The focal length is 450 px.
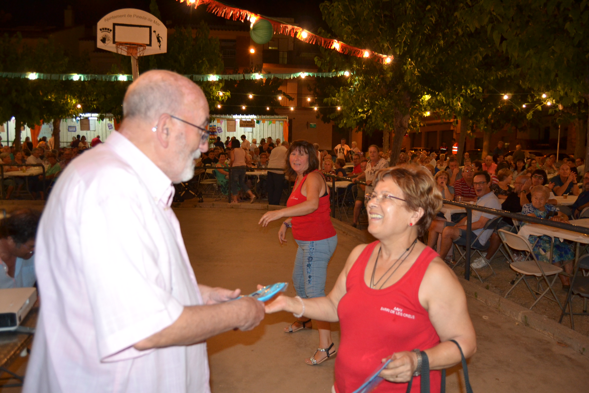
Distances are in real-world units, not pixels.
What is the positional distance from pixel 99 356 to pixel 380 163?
9436mm

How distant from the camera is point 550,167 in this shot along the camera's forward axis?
14.1 m

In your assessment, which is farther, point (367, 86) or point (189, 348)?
point (367, 86)

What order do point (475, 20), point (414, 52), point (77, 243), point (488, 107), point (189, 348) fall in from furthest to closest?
point (488, 107) > point (414, 52) > point (475, 20) > point (189, 348) > point (77, 243)

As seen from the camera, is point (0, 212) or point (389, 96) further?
point (389, 96)

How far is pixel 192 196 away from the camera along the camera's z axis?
1300cm

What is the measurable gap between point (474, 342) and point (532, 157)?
1665 centimetres

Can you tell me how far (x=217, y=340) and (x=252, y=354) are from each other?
0.44 meters

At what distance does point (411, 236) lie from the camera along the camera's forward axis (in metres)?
2.22

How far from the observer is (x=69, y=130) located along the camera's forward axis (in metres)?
30.0

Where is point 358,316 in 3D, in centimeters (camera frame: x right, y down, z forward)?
(29, 55, 206)

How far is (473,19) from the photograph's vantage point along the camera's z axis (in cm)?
795

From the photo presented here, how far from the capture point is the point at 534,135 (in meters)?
42.3

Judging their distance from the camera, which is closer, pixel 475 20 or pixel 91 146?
pixel 475 20

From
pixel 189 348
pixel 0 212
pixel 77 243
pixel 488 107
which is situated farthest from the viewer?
pixel 488 107

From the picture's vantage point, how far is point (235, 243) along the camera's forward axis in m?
8.60

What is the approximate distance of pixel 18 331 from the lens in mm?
2402

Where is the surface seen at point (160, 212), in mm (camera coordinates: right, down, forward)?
(-456, 54, 1525)

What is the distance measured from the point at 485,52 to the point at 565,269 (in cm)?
917

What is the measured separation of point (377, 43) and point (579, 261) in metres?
10.0

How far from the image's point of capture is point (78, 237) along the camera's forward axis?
1302 millimetres

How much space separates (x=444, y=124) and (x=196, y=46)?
114ft

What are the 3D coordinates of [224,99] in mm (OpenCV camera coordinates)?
(-3807, -5302, 24438)
